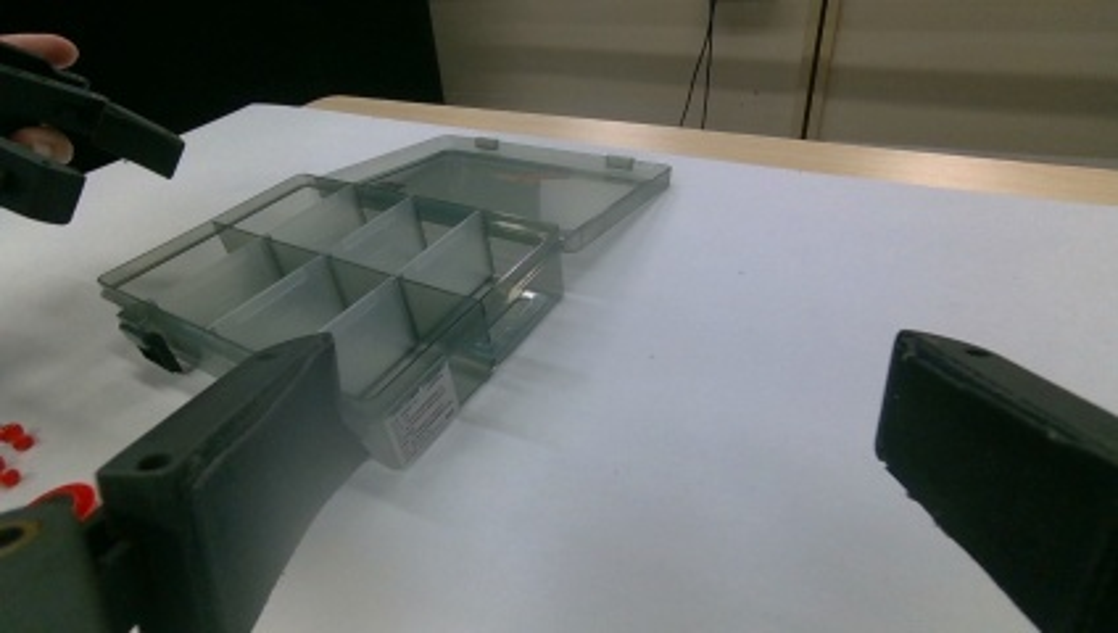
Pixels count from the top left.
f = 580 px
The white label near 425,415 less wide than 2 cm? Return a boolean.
False
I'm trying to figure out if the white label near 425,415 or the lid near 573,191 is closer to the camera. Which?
The white label.
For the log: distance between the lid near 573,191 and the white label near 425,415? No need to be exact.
21 cm.
